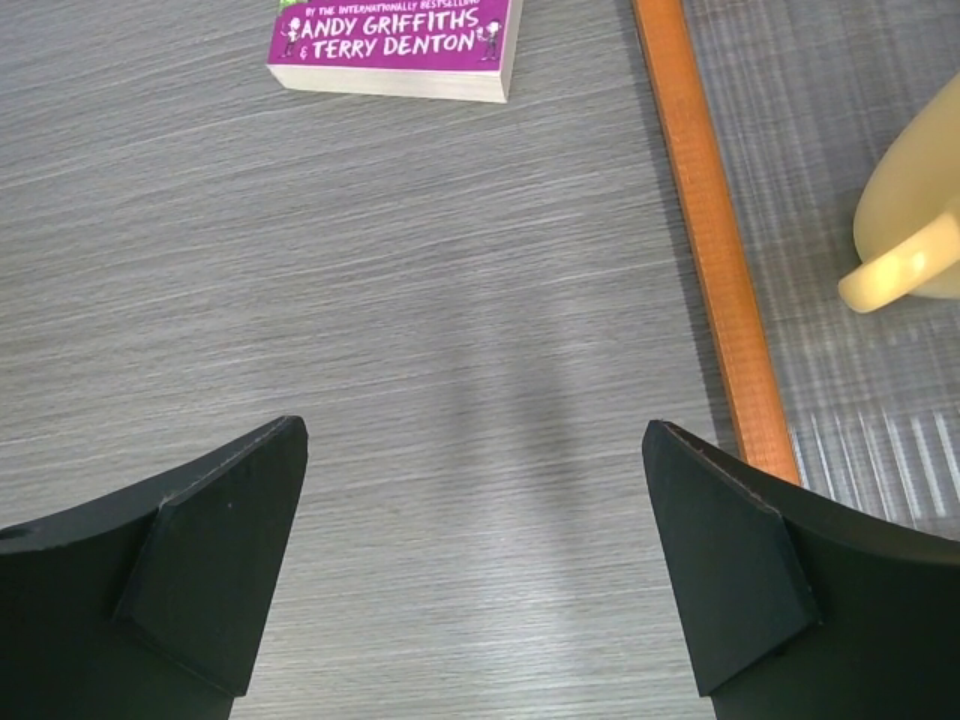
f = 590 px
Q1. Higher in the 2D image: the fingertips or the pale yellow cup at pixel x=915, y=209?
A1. the pale yellow cup at pixel x=915, y=209

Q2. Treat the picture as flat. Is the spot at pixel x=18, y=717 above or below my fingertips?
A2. below

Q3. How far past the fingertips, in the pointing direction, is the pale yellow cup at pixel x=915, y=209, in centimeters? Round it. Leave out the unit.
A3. 8

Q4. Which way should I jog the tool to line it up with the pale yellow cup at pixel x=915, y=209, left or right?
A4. right

